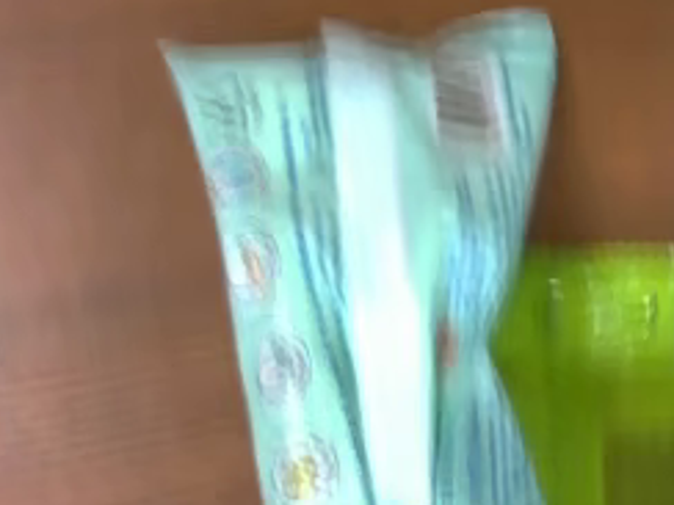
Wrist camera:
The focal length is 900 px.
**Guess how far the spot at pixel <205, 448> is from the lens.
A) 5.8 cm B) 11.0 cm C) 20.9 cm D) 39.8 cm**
C

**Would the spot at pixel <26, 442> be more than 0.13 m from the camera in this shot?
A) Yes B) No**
A

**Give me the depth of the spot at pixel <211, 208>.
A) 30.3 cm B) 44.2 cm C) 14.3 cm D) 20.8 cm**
D

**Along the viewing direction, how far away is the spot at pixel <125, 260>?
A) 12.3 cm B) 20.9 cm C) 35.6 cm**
B

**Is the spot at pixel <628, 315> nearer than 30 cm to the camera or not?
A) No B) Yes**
B

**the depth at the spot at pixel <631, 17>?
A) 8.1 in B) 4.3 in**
A

